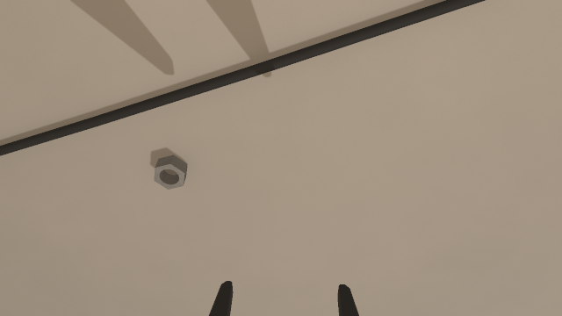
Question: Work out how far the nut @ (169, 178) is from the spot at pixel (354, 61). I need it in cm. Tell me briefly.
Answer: Around 9.5 centimetres, point to point.

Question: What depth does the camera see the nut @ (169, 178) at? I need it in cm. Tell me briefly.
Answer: 20.4 centimetres or so.

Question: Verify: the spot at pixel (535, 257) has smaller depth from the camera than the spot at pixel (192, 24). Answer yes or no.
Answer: No.

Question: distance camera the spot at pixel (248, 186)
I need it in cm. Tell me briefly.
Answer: About 20.9 centimetres from the camera.

